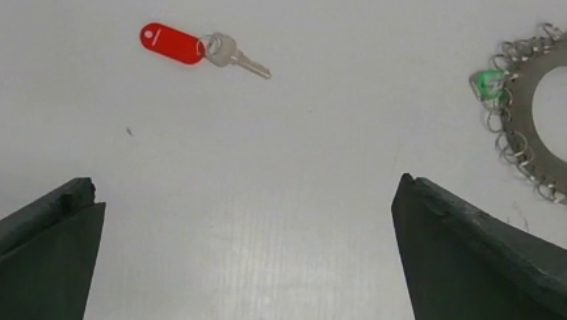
Point to the red-tagged key, then give the depth in inches. Return JSON.
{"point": [196, 50], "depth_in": 16.8}
Distance of point (204, 295) from the lens, in inches? Return JSON.
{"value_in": 15.8}
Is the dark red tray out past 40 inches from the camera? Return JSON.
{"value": null}
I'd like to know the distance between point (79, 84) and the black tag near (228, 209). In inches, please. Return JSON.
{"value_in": null}
Depth to point (218, 207), please. In inches, please. Return JSON.
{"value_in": 16.3}
